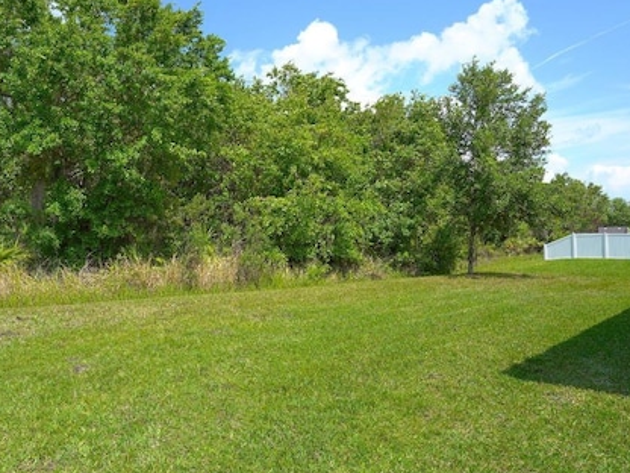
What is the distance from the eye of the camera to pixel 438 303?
999 cm

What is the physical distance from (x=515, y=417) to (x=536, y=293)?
7747 millimetres

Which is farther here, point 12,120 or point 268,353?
point 12,120

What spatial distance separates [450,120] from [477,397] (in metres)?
13.7

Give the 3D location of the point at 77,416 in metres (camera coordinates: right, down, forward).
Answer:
(-1.77, 1.34, 4.00)

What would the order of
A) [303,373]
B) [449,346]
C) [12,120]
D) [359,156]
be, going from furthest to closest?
1. [359,156]
2. [12,120]
3. [449,346]
4. [303,373]

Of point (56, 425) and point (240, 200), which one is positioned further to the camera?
point (240, 200)

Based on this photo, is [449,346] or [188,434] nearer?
[188,434]

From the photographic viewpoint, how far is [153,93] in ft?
41.7

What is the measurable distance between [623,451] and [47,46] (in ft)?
41.2

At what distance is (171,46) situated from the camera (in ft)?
46.5

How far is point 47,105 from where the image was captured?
12090 mm

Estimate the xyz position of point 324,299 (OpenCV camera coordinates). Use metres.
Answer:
(0.17, 1.20, 10.75)

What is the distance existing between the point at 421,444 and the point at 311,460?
775 mm

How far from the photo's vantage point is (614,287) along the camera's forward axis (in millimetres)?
12783

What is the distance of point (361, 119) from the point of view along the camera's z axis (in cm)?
2642

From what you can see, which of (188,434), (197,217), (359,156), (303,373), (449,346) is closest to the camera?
(188,434)

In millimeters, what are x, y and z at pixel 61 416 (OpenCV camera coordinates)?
(-1897, 1344, 3990)

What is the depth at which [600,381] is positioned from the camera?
5.33m

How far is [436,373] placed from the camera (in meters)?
5.40

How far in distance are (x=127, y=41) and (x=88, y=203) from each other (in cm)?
445

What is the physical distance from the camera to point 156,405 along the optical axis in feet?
14.2

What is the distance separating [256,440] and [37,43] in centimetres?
1161
